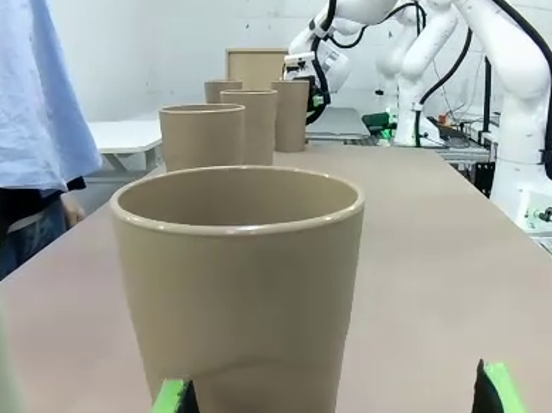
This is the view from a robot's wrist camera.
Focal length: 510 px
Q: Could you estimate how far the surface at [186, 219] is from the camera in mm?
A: About 208 millimetres.
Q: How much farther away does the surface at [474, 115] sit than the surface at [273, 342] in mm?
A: About 2781 millimetres.
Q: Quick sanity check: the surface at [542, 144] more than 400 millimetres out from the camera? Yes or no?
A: Yes.
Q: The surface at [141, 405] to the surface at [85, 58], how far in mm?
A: About 2546 millimetres.
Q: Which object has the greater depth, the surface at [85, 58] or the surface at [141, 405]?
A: The surface at [85, 58].
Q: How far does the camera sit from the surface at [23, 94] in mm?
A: About 680 millimetres.
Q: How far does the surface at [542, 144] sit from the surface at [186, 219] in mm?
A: About 1003 millimetres.
